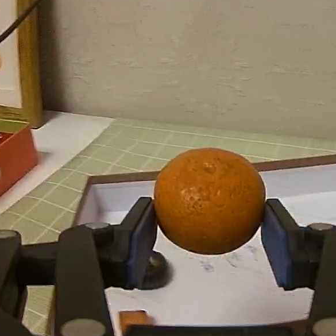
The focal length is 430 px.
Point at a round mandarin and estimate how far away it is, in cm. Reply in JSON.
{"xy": [210, 201], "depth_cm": 14.0}
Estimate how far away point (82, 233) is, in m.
0.100
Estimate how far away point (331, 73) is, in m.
0.566
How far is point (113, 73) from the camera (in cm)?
68.2
